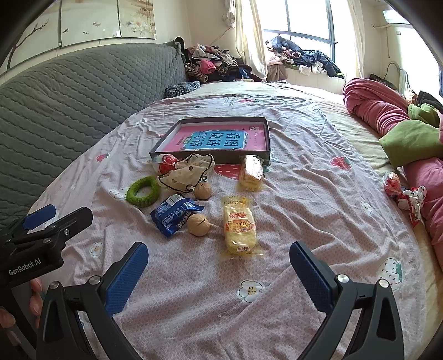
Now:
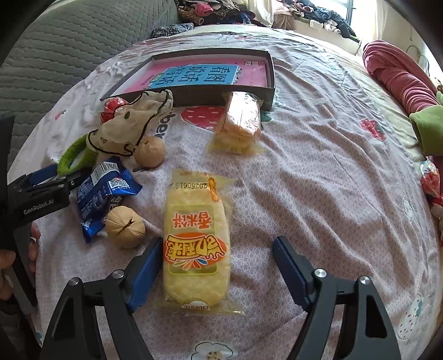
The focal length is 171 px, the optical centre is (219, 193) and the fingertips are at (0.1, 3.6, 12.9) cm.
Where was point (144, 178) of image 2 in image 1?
[203, 203]
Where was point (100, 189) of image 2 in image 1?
[178, 207]
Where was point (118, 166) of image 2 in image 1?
[183, 197]
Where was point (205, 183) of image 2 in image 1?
[240, 200]
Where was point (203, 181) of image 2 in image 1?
[240, 200]
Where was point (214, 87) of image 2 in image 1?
[233, 152]
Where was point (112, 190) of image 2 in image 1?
[188, 207]
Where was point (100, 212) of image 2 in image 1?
[178, 219]
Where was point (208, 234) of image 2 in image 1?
[245, 219]
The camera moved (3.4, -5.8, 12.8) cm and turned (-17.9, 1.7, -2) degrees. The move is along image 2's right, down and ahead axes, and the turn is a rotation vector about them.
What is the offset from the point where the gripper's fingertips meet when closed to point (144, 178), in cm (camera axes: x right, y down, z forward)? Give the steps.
In image 1: (203, 203)
Lens distortion: too large to triangulate
Depth by eye ≈ 14.8 cm
Right of the camera ≈ -7.0 cm
Down from the camera ≈ -1.4 cm
Offset = (right, down, depth) - fingertips = (-7.0, -1.4, 14.8) - (0.1, 3.6, 12.9) = (-7.1, -5.0, 1.9) cm
Between the fingers? no
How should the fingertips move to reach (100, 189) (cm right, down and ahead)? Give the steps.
In image 1: (178, 207)
Lens distortion: too large to triangulate
Depth by eye ≈ 12.3 cm
Right of the camera ≈ -10.5 cm
Down from the camera ≈ -0.4 cm
Offset = (right, down, depth) - fingertips = (-10.5, -0.4, 12.3) - (0.1, 3.6, 12.9) = (-10.6, -4.0, -0.6) cm
Between the fingers? no
